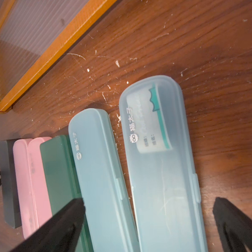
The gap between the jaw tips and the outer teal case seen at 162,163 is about 0.057 m.
